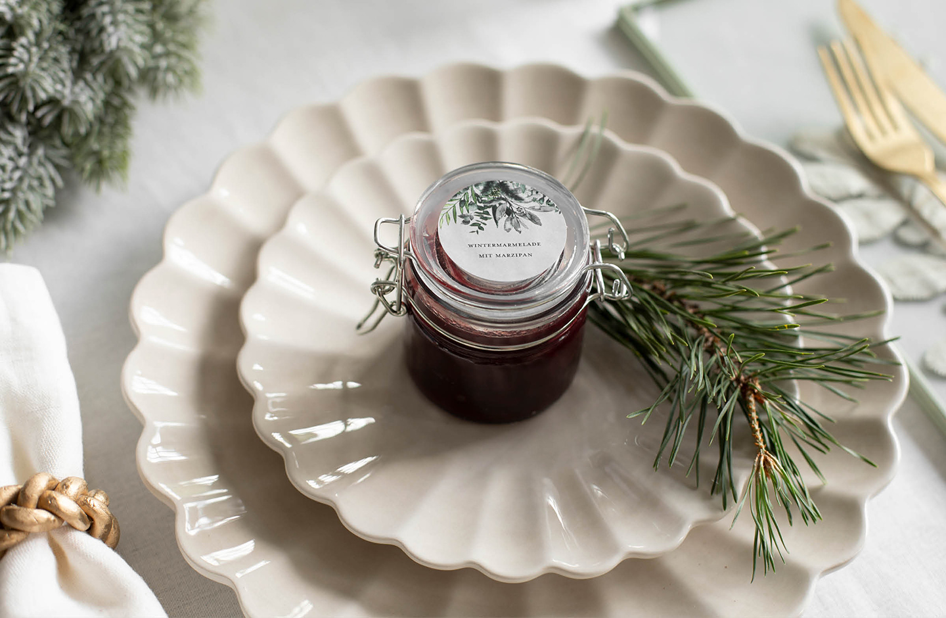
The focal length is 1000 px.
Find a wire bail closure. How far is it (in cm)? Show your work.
Pixel: (406, 254)
Edge pixels: (372, 284), (623, 258)
Span in the image = √((623 − 372)² + (284 − 258)²) = 252 px
True span ≈ 8.9 cm
Depth = focal length × true span / span in the image = 1000 × 8.9 / 252 = 35.3 cm
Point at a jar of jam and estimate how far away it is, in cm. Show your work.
Pixel: (494, 288)
Edge pixels: (477, 419), (511, 164)
Span in the image = √((511 − 477)² + (419 − 164)²) = 257 px
True span ≈ 8.7 cm
Depth = focal length × true span / span in the image = 1000 × 8.7 / 257 = 33.9 cm
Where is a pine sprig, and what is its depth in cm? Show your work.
Pixel: (736, 363)
Edge pixels: (659, 212), (812, 521)
Span in the image = √((812 − 659)² + (521 − 212)²) = 345 px
True span ≈ 12.4 cm
Depth = focal length × true span / span in the image = 1000 × 12.4 / 345 = 35.9 cm
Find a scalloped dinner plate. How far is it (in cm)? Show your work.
Pixel: (434, 452)
Edge pixels: (290, 214), (657, 555)
Span in the image = √((657 − 290)² + (555 − 214)²) = 501 px
True span ≈ 18.1 cm
Depth = focal length × true span / span in the image = 1000 × 18.1 / 501 = 36.1 cm
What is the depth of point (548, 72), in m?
0.443
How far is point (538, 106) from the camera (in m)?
0.445
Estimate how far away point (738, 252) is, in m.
0.372
